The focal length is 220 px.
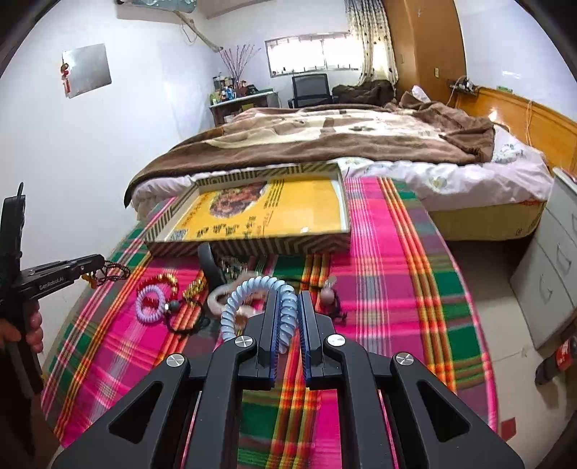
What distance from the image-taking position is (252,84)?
2.256 meters

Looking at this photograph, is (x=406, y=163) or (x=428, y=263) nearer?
(x=428, y=263)

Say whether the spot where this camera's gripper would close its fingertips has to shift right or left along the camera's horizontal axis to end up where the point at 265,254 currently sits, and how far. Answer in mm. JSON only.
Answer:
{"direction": "left", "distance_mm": 29}

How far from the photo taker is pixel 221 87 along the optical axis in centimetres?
221.0

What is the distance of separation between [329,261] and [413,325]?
0.424 ft

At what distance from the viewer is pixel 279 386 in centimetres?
16.3

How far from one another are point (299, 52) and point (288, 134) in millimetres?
2099

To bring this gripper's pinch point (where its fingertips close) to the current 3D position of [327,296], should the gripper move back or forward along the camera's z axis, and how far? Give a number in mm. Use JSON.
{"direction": "forward", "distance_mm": 89}

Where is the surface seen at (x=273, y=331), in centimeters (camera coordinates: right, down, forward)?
(-0.5, 3.5, 8.2)

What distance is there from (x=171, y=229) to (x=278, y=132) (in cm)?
82.0

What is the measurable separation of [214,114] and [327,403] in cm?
284.3

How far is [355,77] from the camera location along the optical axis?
79.75 inches

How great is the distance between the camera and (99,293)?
0.281m

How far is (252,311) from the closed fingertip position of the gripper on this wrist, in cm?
7.7

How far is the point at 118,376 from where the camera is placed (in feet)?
0.554

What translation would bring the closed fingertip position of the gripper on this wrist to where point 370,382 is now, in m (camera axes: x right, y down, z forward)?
(0.023, 0.004, -0.078)

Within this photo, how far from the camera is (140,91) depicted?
3.883ft

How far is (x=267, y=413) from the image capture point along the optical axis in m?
0.144

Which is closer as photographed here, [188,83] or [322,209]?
[322,209]

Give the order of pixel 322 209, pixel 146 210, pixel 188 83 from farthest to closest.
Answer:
pixel 188 83, pixel 146 210, pixel 322 209

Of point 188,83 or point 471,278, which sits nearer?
point 471,278

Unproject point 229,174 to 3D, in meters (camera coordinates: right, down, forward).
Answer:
(-0.128, -0.152, 0.473)

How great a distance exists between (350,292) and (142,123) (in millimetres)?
1916

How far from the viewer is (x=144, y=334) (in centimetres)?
21.6

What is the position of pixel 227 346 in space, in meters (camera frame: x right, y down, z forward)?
(-0.021, 0.037, 0.070)

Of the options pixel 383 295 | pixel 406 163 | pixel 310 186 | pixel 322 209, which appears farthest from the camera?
pixel 406 163

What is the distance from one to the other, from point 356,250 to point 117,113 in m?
1.783
